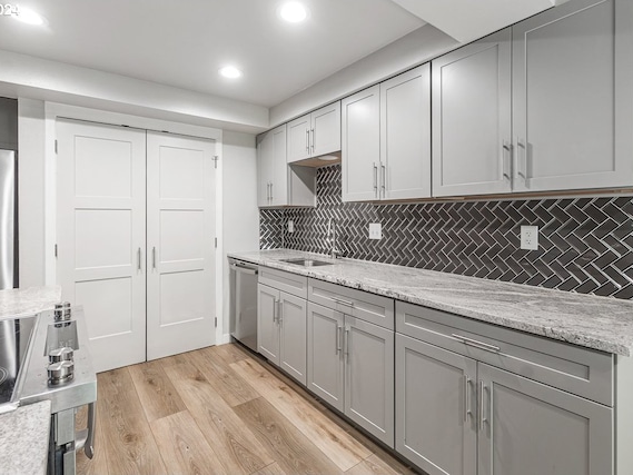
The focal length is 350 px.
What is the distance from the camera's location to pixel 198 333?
142 inches

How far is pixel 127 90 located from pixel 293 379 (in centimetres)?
271

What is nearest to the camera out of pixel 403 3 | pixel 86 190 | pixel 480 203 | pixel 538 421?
pixel 538 421

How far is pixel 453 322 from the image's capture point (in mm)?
1544

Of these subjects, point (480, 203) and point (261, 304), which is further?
point (261, 304)

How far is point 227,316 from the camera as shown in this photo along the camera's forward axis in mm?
3792

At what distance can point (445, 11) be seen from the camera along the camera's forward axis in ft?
5.27

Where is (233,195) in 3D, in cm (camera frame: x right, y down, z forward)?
(-90, -46, 378)

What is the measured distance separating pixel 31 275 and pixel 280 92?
2545mm

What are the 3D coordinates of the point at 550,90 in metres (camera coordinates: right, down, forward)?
(1.06, -0.67, 1.56)

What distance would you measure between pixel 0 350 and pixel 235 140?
312cm

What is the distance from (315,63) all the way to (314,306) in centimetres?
179

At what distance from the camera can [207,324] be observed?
3652mm

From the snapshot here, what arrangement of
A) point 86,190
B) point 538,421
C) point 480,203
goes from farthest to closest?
point 86,190 → point 480,203 → point 538,421

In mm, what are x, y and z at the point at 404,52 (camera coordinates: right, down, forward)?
(554, -1160, 2175)

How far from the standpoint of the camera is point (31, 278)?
2817mm

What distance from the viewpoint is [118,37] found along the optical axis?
2.25m

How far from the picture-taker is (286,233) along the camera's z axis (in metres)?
4.17

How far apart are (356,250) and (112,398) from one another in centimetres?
222

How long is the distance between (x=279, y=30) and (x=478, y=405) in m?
2.29

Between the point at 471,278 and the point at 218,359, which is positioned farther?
the point at 218,359

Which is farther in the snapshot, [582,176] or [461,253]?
[461,253]

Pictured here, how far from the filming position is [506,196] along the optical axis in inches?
74.6
